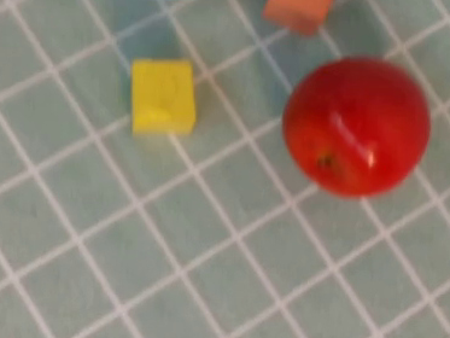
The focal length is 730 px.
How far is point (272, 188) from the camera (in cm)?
45.9
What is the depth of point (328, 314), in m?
0.45
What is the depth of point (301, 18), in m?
0.46
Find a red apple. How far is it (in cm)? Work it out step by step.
Position in the image: (356, 118)
Edge pixels: (307, 175), (408, 75)
Apparent span = sqrt((408 - 307)^2 + (175 - 75)^2) = 142 px
Actual span: about 8.2 cm
Depth = focal length * actual span / apparent span = 730 * 8.2 / 142 = 42.2 cm
